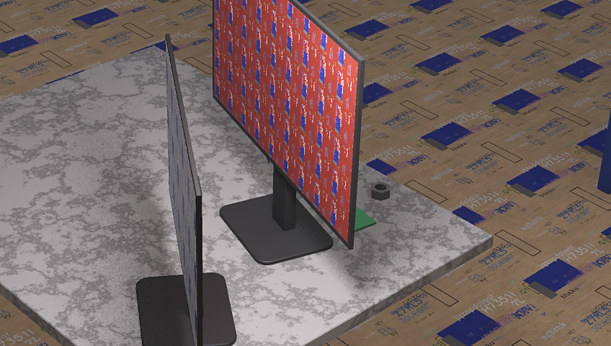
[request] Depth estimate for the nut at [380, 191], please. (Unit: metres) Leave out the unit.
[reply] 2.87
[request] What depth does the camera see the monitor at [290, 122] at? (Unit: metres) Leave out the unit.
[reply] 2.58
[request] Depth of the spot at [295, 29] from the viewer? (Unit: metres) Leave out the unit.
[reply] 2.47
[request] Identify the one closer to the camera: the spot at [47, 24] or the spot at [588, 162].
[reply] spot at [588, 162]
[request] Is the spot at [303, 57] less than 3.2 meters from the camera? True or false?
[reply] true
